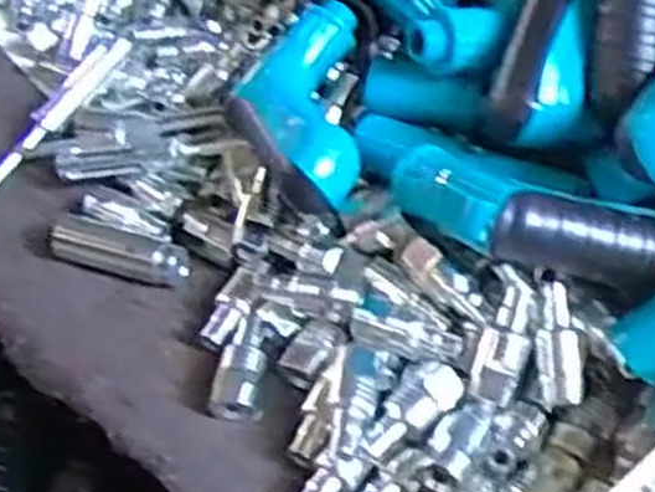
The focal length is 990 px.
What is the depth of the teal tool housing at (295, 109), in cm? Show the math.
Edge pixels: (309, 3), (316, 215)
True span ≈ 11.1 cm
Apparent span = √((316 - 309)² + (215 - 3)²) = 212 px
Distance = focal length · true span / apparent span = 990 · 11.1 / 212 = 51.8 cm
